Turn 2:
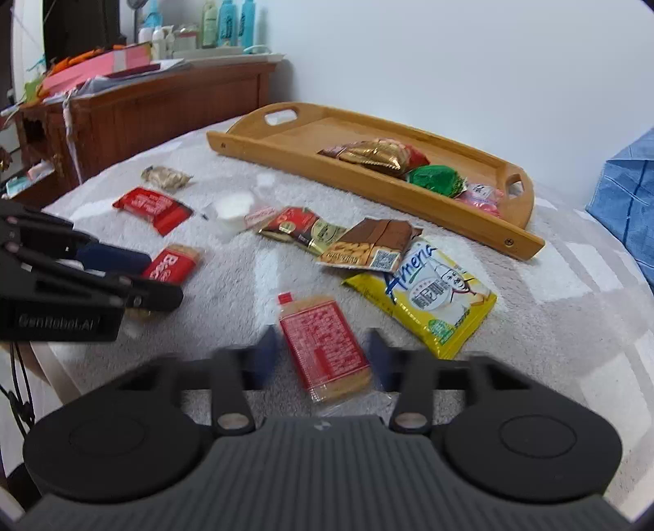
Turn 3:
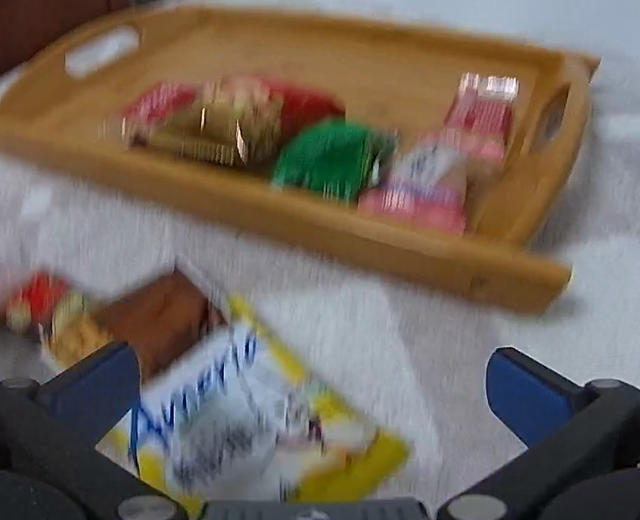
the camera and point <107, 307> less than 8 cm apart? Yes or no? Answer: No.
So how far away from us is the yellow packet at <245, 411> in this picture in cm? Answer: 17.3
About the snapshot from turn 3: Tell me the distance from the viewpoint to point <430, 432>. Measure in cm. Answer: 17.9
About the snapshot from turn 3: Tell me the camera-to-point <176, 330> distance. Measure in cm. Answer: 18.4
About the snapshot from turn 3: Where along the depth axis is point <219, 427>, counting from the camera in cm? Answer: 16.9
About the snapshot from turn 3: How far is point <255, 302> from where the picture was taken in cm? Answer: 22.5
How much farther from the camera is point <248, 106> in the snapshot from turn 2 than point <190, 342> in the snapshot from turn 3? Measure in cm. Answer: 44.5
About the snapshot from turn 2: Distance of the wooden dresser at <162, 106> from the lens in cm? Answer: 44.0
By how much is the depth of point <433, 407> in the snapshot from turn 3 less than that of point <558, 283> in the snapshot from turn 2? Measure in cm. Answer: 2.9
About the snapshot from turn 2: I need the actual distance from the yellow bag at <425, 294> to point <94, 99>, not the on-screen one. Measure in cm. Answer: 50.7
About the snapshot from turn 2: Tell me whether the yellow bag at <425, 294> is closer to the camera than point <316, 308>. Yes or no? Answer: No.
